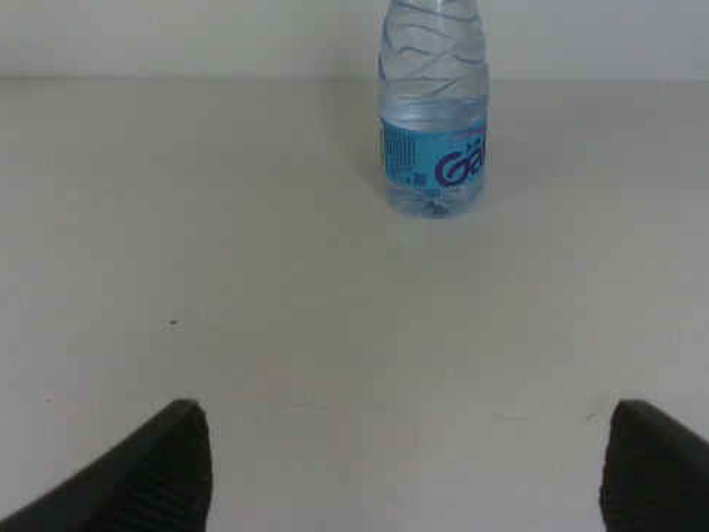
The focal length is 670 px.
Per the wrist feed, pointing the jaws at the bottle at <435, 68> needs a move up.
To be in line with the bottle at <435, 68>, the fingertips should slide 2.7cm right.
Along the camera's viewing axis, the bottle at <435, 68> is 37.8cm out.
